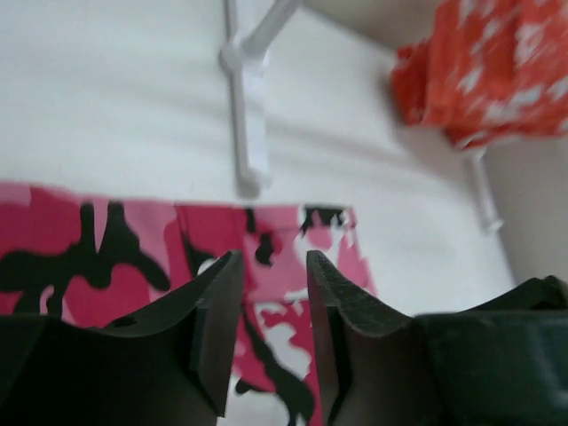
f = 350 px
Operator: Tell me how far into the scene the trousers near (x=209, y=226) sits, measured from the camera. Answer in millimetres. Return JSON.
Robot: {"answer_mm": 324}
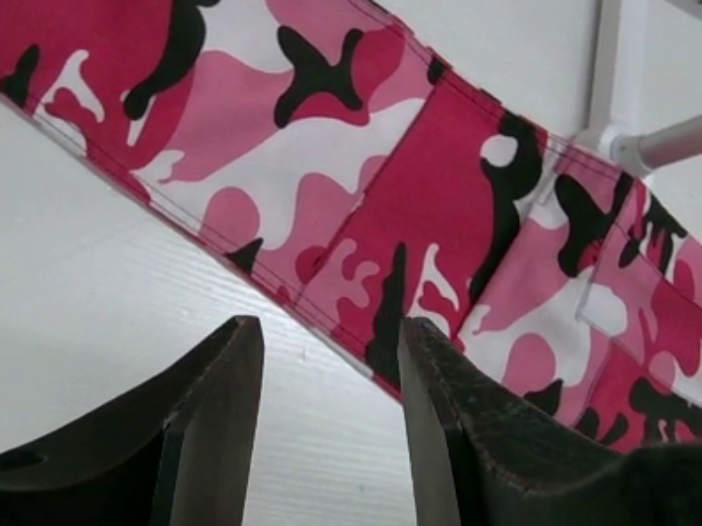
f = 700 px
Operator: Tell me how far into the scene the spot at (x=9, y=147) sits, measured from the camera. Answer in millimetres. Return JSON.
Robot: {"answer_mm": 337}
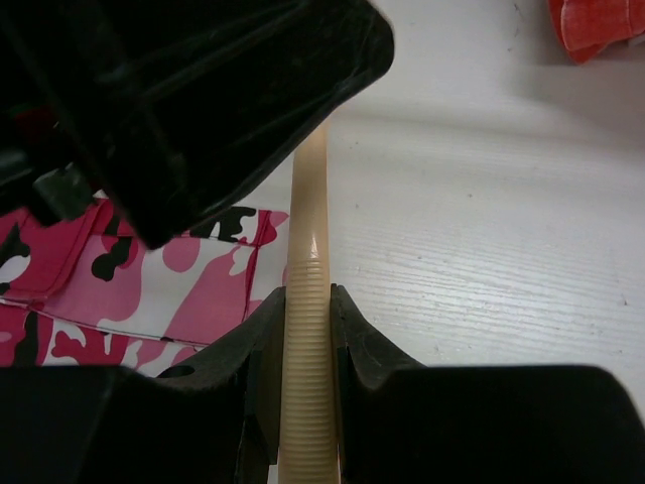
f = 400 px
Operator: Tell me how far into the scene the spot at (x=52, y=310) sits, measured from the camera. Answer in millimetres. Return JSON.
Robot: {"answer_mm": 287}
